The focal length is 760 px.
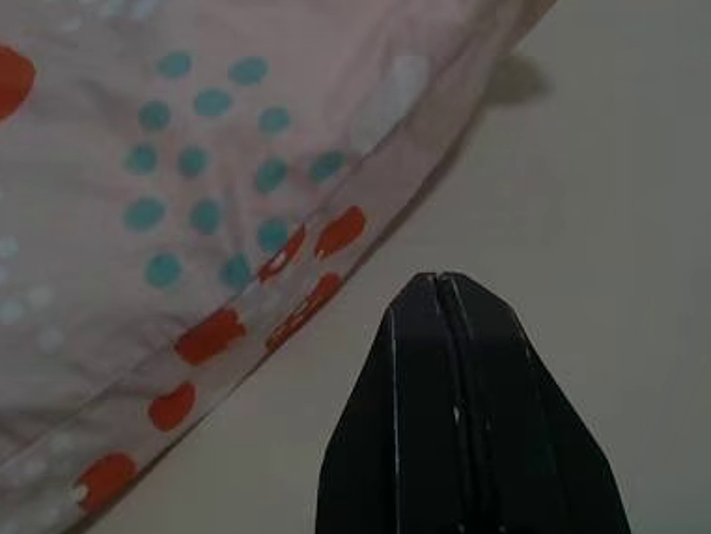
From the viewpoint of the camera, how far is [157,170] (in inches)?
12.11

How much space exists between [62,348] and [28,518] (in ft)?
0.213

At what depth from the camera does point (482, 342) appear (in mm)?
87

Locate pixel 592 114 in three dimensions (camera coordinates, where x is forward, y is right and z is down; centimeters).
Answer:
(45.6, 14.6, -9.4)

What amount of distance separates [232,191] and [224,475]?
0.401 ft

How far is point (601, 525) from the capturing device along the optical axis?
70mm

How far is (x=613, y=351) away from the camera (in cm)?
35.5

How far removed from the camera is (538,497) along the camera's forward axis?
0.070 metres

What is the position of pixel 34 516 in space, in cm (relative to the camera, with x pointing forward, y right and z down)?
(29.6, -12.0, 9.2)

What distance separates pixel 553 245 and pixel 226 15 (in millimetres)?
200

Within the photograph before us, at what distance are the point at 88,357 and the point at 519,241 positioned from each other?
219mm

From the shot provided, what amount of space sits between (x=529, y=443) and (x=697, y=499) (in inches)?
11.07

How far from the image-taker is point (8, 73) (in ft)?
1.067

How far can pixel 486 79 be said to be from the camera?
371 mm

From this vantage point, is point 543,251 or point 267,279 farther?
point 543,251

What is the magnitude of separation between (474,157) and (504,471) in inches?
14.61

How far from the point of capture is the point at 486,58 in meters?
0.357

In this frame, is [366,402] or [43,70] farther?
[43,70]

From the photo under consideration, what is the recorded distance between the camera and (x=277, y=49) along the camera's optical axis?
32.0 centimetres

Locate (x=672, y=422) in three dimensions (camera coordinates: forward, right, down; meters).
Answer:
(0.334, 0.138, 0.067)

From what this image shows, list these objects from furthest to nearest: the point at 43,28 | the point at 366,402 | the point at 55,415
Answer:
the point at 43,28, the point at 55,415, the point at 366,402

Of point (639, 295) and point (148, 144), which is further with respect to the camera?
point (639, 295)

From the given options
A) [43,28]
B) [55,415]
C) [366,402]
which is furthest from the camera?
[43,28]
